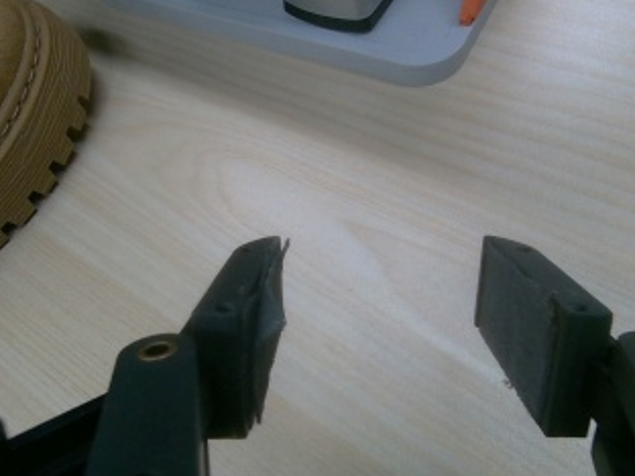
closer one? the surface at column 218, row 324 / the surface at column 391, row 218 the surface at column 218, row 324
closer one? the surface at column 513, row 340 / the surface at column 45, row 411 the surface at column 513, row 340
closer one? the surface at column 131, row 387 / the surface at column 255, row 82 the surface at column 131, row 387
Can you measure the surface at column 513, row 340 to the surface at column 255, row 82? 18.8 centimeters
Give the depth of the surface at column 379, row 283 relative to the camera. 16.7 centimeters
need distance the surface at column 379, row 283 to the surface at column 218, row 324 10.5 centimeters
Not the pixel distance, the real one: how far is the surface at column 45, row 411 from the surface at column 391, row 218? 15.4 centimeters
